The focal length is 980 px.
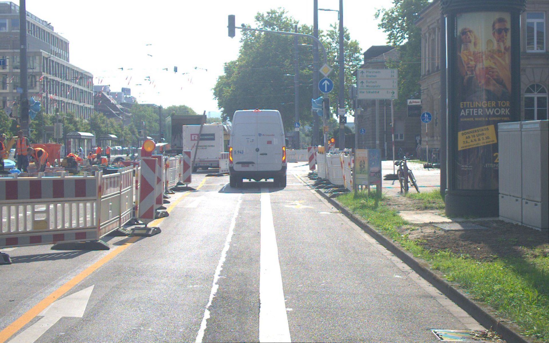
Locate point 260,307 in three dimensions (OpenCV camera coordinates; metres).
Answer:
(-0.12, 1.32, 9.38)

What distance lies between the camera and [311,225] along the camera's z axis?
1820 centimetres

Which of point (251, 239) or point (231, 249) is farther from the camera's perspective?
point (251, 239)

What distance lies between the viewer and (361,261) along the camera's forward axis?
12835 millimetres

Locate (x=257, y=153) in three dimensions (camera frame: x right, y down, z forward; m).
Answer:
(-0.50, -0.49, 32.71)

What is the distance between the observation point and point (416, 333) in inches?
318

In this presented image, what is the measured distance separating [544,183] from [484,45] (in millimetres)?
4810

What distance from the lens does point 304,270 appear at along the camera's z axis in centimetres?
1196

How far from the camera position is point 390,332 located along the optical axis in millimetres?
8232

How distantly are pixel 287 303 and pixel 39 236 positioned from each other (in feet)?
16.4

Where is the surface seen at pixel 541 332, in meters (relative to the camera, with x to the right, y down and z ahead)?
(2.05, 1.24, 7.47)

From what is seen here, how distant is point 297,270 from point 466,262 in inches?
79.8

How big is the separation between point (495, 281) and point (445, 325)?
56.2 inches

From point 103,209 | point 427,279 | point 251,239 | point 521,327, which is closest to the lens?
point 521,327

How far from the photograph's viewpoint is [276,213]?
69.4 ft

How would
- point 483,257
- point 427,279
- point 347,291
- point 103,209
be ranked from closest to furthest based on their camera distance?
point 347,291 → point 427,279 → point 483,257 → point 103,209

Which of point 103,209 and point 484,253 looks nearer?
point 484,253

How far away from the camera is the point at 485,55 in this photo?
18.8 metres

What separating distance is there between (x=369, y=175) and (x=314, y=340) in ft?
55.2

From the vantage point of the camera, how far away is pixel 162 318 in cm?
847

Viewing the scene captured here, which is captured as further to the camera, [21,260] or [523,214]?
[523,214]

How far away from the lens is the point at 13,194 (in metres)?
12.8

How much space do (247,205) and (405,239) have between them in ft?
30.8
